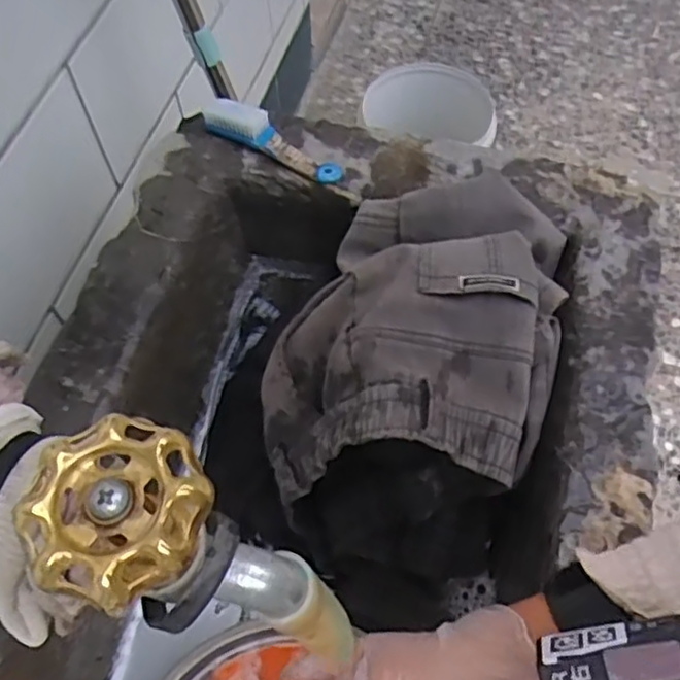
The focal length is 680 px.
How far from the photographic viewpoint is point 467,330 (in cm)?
51.8

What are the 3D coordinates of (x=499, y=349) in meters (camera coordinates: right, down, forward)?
(0.120, 0.007, 0.515)

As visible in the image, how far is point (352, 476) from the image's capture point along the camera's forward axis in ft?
1.734

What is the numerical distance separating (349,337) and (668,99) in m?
1.479

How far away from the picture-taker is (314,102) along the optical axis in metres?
1.639

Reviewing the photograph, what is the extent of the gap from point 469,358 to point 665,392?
3.156ft

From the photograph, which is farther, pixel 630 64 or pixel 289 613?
pixel 630 64

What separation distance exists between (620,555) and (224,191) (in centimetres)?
47.9

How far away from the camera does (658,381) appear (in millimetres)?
1316

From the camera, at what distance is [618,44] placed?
1.725m

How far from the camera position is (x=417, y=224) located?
2.047 feet

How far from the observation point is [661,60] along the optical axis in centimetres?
169.9

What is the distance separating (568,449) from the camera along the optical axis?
0.531 meters

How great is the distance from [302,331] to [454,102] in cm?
97.0

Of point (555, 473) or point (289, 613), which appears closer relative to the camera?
point (289, 613)

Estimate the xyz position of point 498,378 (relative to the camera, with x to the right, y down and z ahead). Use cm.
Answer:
(11.8, 2.9, 51.1)

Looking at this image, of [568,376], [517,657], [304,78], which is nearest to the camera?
[517,657]

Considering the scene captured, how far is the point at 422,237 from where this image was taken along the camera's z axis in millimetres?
634

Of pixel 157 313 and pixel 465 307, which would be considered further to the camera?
pixel 157 313

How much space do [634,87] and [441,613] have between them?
60.02 inches

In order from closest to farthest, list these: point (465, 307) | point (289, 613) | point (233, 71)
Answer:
point (289, 613) < point (465, 307) < point (233, 71)

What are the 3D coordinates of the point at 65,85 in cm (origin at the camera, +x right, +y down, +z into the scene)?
(-31.9, -29.6, 79.4)

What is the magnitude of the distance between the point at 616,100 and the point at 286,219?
1281mm
